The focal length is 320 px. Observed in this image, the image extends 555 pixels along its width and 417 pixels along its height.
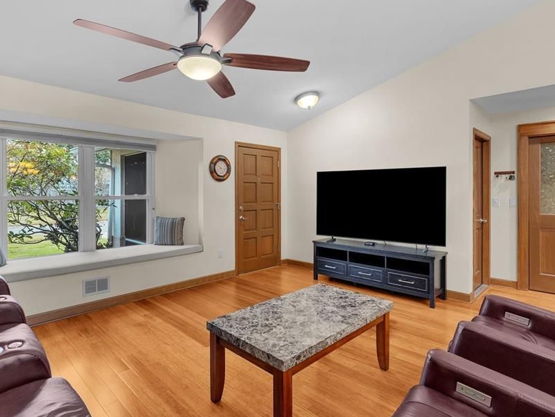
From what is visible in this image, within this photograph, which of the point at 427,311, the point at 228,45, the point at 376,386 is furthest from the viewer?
the point at 427,311

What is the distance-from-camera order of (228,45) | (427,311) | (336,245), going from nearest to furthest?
(228,45) < (427,311) < (336,245)

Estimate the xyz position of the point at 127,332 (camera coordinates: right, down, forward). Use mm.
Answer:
(-1423, 1163, 2854)

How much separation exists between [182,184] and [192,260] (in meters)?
1.11

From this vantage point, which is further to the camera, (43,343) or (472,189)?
(472,189)

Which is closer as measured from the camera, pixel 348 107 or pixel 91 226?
pixel 91 226

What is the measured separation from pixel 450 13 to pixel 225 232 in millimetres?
3598

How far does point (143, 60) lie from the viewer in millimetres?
2776

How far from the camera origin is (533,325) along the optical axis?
212 centimetres

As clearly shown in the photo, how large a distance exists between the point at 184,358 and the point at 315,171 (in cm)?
351

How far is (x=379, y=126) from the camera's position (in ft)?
14.6

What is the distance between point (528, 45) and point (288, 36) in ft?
7.99

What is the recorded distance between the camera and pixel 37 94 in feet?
9.30

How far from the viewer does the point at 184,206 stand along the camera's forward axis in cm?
453

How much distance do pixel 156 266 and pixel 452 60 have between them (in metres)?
4.31

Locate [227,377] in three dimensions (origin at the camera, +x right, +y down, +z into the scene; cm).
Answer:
(-36, 119, 221)

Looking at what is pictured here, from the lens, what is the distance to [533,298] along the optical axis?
13.2 feet

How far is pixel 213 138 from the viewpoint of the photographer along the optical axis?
14.7 feet

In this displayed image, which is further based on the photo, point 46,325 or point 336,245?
point 336,245

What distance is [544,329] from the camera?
2.07 meters

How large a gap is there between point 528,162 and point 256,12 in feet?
12.6

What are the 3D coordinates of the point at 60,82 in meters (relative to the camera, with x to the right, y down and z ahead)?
(-2.12, -1.22, 2.90)

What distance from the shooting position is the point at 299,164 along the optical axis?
5.40 m
